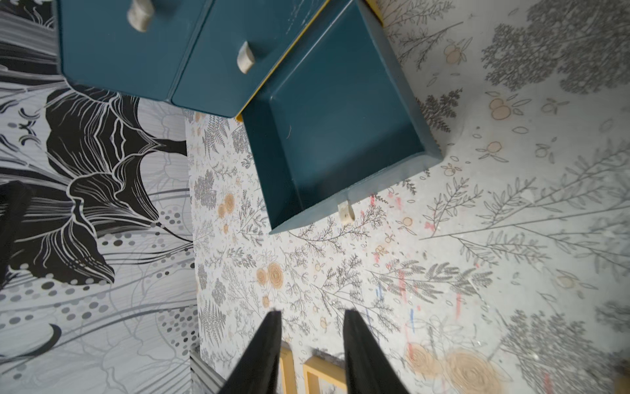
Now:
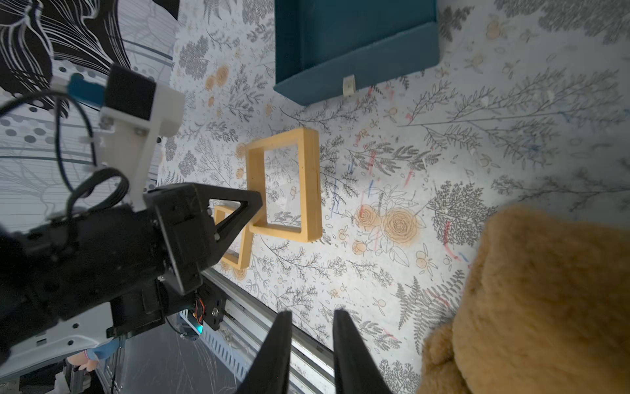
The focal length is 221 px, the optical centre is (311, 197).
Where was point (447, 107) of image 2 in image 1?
[476, 210]
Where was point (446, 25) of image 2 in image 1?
[435, 115]
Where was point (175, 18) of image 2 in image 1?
[186, 157]
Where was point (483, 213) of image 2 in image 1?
[602, 362]
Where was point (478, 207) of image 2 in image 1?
[588, 352]
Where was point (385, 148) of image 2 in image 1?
[413, 267]
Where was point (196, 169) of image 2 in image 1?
[227, 297]
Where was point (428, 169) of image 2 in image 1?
[482, 294]
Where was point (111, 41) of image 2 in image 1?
[139, 200]
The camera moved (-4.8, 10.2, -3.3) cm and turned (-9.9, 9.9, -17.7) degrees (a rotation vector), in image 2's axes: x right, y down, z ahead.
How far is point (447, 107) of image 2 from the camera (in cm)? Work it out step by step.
In image 1: (476, 210)
Lens distortion: small, but non-square pixels can throw off triangulation
Depth ≈ 23.6 cm
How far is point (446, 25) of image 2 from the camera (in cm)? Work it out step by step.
In image 1: (435, 115)
Lens distortion: small, but non-square pixels can throw off triangulation
Depth ≈ 23.9 cm
